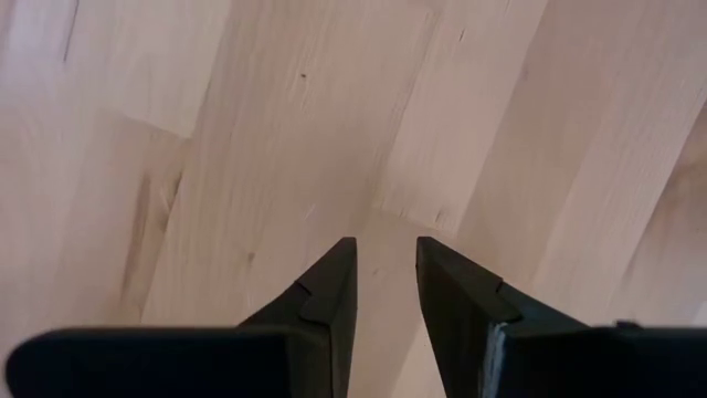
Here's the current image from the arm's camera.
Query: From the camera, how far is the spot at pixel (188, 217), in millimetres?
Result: Somewhere near 181 mm.
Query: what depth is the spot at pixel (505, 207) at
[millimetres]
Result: Somewhere near 183 mm.
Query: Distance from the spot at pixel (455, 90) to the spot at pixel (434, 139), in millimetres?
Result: About 26 mm.
